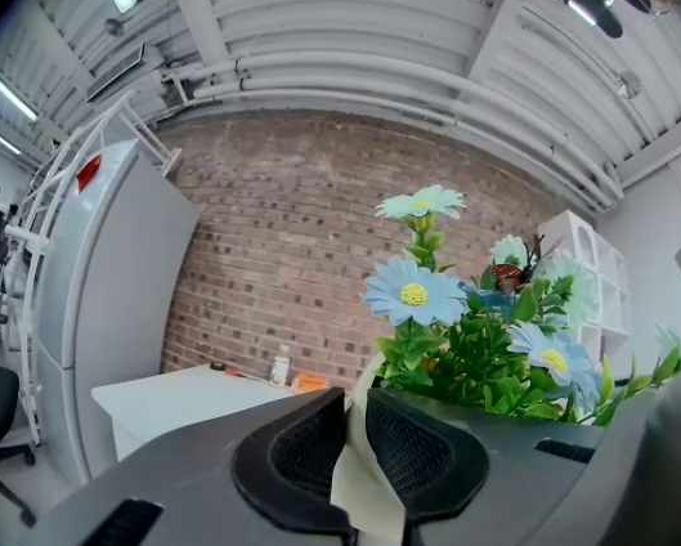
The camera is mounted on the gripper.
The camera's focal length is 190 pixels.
Which is nearer to us in this shot, the point at 493,161 or the point at 339,258?

point at 339,258

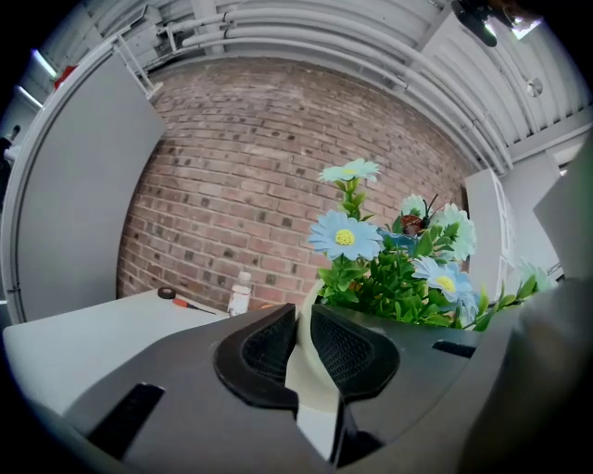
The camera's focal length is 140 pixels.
Which is nearer to us in this shot, the point at 314,330 or the point at 240,129?

point at 314,330

